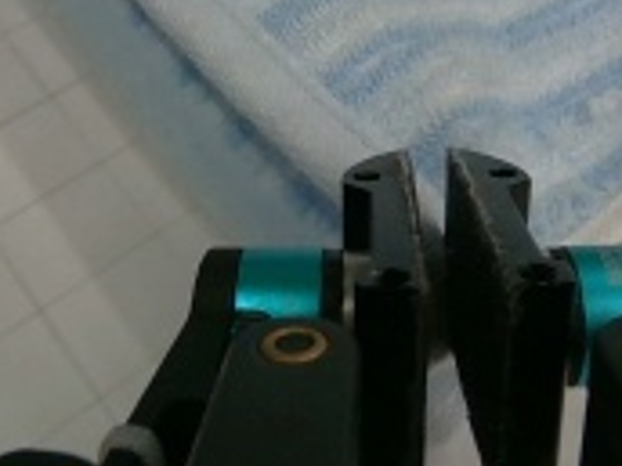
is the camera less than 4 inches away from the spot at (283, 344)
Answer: Yep.
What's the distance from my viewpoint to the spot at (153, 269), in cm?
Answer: Close to 14.3 centimeters.
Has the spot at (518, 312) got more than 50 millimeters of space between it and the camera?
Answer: Yep.
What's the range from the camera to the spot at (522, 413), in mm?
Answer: Around 80 millimeters.
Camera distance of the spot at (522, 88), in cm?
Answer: It's about 16.0 centimeters away.
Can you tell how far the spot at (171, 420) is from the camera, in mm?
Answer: Its depth is about 72 millimeters.
